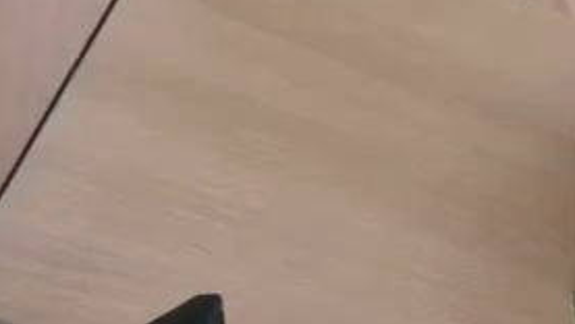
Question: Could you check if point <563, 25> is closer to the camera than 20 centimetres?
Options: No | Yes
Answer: No

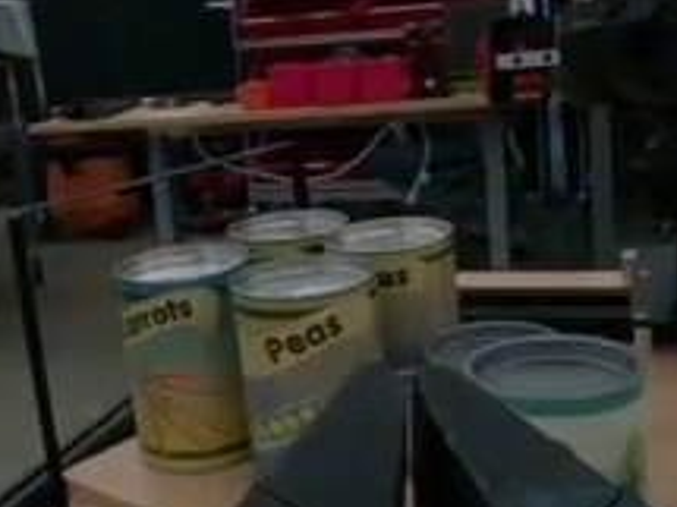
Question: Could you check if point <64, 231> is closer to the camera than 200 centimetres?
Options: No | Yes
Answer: No

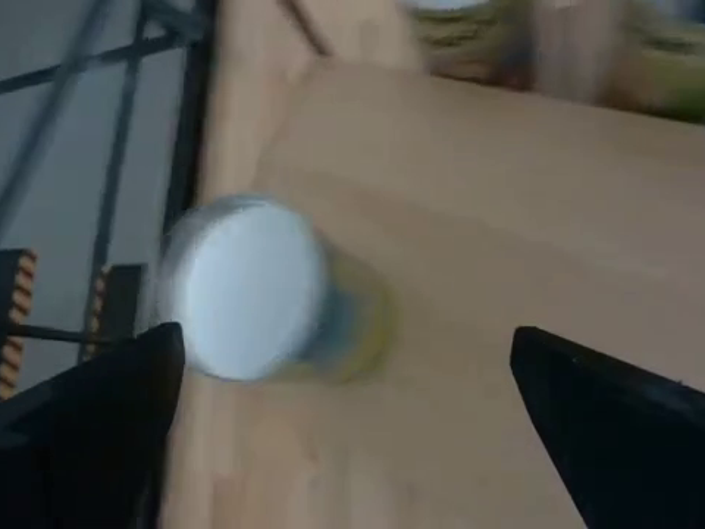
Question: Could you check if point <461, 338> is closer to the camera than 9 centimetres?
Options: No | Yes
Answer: No

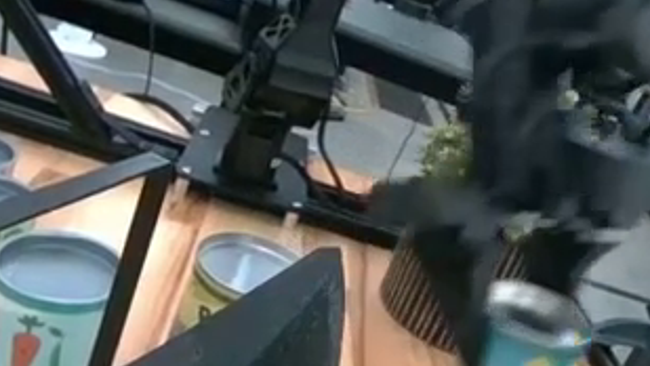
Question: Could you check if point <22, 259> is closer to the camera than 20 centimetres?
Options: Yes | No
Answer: No

